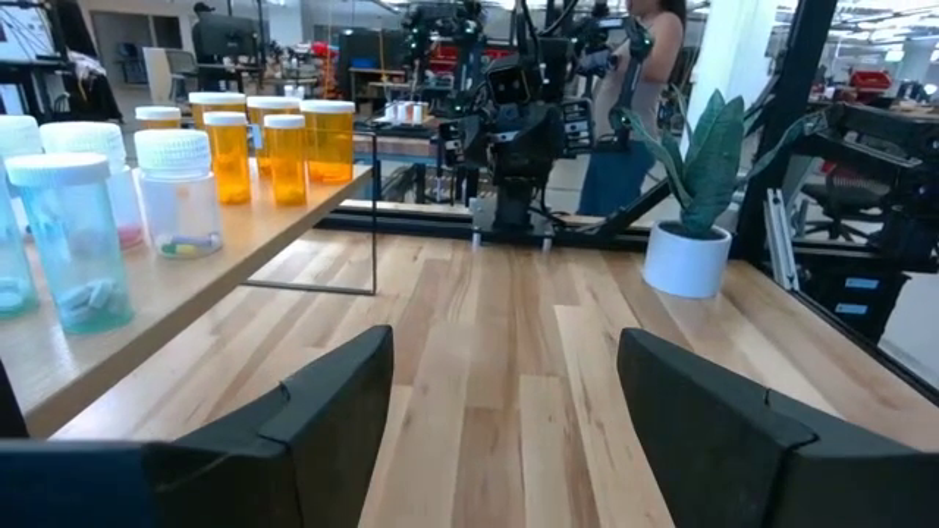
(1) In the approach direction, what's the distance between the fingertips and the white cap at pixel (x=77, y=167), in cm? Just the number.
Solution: 6
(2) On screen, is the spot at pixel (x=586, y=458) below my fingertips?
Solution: yes
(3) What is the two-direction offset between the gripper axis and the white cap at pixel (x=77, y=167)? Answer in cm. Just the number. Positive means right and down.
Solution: -14, -3
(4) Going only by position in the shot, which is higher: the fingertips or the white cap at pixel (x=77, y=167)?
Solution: the white cap at pixel (x=77, y=167)
